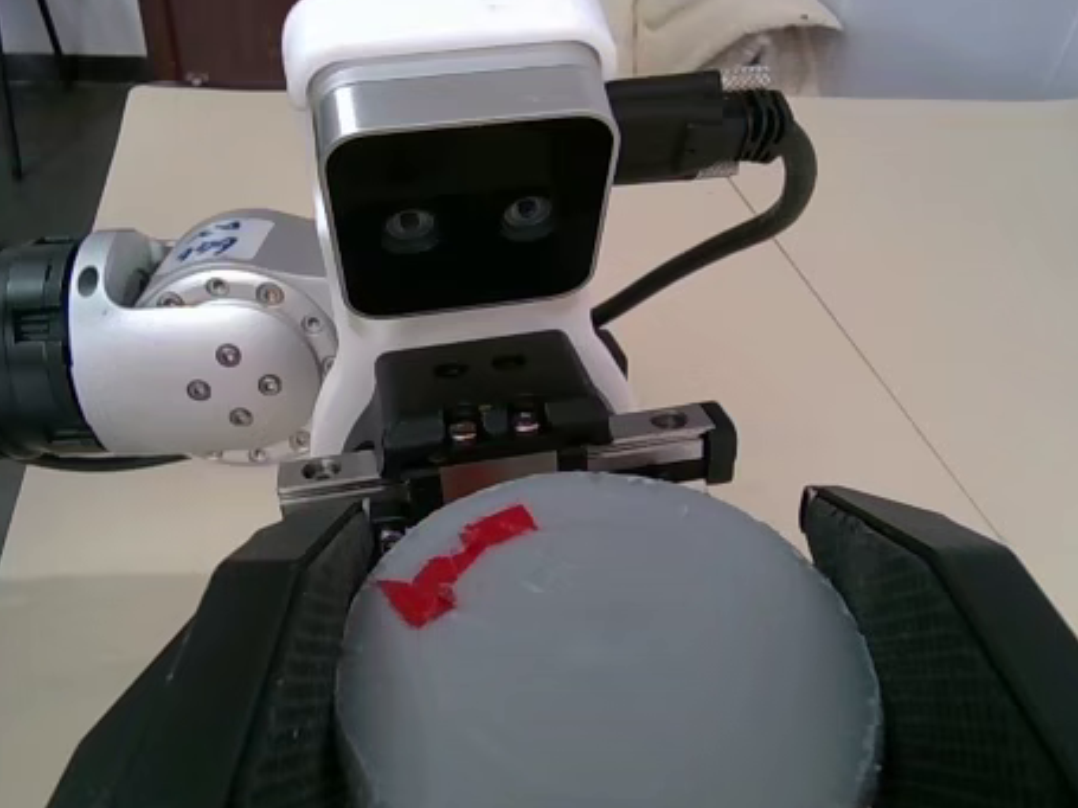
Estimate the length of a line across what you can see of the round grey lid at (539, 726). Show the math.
Real size ≈ 4.4 cm
Edge pixels: (339, 726), (877, 726)
Apparent size = 877 - 339 = 538 px
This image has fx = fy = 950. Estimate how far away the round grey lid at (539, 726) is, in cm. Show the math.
Depth = focal length · real size / apparent size = 950 · 4.4 / 538 = 7.8 cm
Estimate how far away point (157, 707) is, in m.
0.065
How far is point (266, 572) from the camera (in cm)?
7.9
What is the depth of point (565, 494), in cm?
9.6
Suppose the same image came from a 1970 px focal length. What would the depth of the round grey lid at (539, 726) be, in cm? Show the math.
Depth = focal length · real size / apparent size = 1970 · 4.4 / 538 = 16.1 cm
